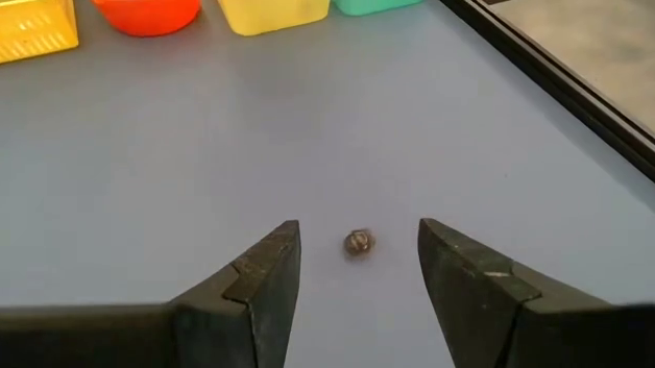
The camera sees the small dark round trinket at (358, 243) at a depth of 23 centimeters.
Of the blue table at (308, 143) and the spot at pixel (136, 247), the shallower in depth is the spot at pixel (136, 247).
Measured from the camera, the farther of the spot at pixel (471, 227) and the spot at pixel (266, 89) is the spot at pixel (266, 89).
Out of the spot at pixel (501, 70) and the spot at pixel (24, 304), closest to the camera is the spot at pixel (24, 304).
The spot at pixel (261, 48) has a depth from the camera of 36 centimeters.
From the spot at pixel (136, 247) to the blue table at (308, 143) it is 15 centimeters.
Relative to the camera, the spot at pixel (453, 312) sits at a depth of 8 centimeters.
